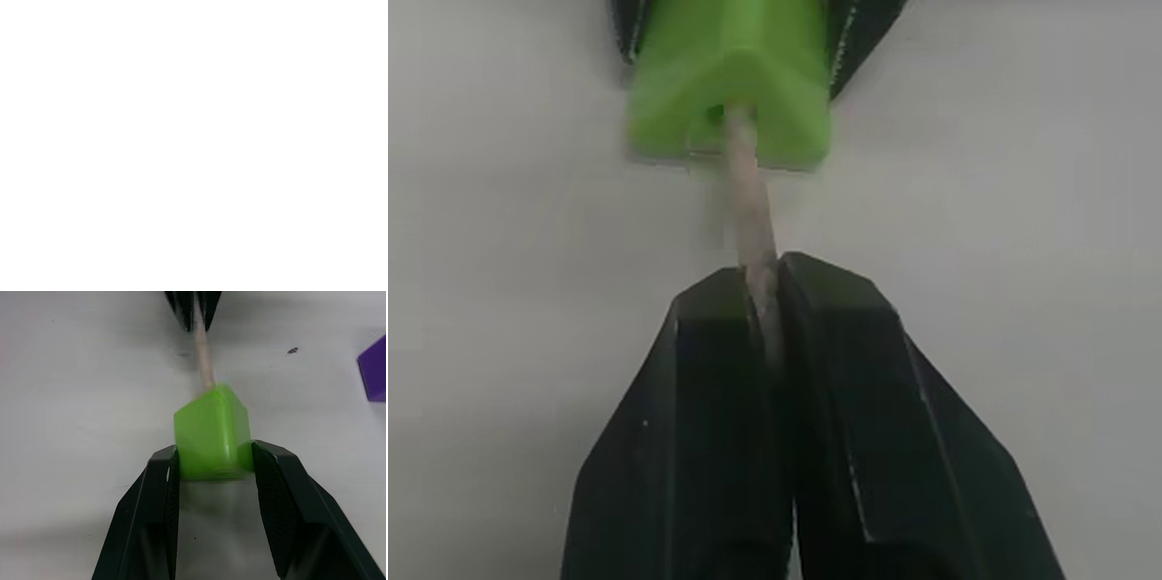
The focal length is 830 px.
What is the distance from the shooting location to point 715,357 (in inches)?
2.92

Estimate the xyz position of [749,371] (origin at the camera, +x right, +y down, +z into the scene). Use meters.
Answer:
(-0.002, 0.007, 0.073)

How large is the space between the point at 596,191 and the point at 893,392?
0.076m

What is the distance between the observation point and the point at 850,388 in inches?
2.76

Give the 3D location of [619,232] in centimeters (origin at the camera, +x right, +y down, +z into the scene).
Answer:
(-2.5, -0.9, 12.9)

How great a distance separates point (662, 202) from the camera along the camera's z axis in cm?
13.2

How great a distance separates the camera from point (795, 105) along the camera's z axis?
0.396 feet

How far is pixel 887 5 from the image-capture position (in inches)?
4.95

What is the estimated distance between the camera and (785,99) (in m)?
0.119

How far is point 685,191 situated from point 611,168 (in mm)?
13

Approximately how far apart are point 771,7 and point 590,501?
0.078m

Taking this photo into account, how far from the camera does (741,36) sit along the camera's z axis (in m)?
0.112

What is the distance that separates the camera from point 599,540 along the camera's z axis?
0.207 feet

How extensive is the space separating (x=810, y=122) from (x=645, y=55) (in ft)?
0.097

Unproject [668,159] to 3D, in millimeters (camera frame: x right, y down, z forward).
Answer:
(-18, -21, 133)

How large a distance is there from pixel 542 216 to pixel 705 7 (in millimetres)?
42

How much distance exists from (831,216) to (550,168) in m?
0.047

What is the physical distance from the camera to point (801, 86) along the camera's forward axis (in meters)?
0.121
